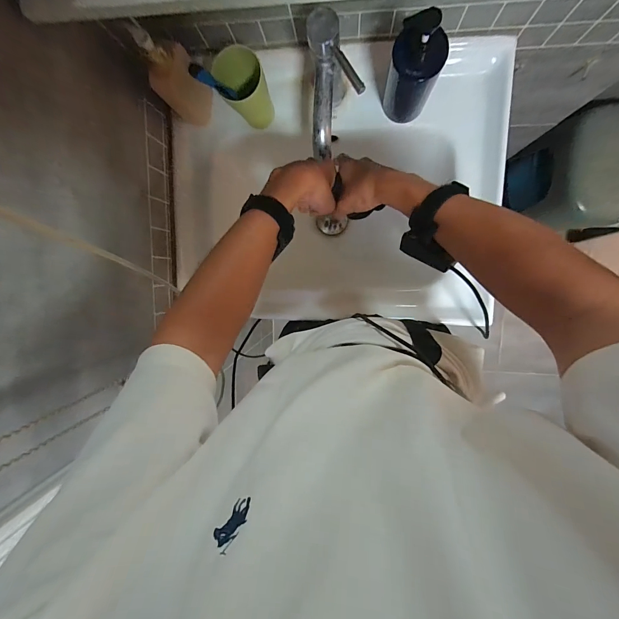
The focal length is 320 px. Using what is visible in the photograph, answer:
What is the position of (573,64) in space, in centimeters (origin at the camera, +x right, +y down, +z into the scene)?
(47.9, -44.4, 58.6)

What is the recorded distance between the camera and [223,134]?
0.600 m

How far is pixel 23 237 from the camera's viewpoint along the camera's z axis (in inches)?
12.72

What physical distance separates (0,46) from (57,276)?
0.221 m

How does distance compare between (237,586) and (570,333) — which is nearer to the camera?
(237,586)

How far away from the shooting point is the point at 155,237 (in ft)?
1.837

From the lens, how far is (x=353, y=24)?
0.519 m

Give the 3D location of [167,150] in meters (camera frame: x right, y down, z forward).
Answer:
(-0.260, -0.290, 0.590)

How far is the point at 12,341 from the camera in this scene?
0.317 metres

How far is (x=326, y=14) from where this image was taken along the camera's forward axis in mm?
406

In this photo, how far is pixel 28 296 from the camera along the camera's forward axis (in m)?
0.331

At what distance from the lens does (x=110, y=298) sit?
440 mm

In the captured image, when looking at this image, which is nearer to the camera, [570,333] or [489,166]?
[570,333]

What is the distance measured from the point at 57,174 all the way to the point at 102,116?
0.119m

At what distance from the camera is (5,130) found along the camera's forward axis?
1.020 feet

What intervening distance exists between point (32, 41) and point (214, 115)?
28.8 cm

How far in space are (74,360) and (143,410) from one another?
219 mm

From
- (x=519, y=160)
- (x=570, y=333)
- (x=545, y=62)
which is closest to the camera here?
(x=570, y=333)

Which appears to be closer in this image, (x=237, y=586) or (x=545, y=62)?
(x=237, y=586)

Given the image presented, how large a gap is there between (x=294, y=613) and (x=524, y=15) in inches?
29.56

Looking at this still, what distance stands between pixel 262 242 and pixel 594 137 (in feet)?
3.344

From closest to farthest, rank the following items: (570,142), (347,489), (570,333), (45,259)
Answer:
(347,489) → (570,333) → (45,259) → (570,142)

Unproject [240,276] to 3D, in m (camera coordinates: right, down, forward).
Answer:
(-0.069, -0.034, 0.326)
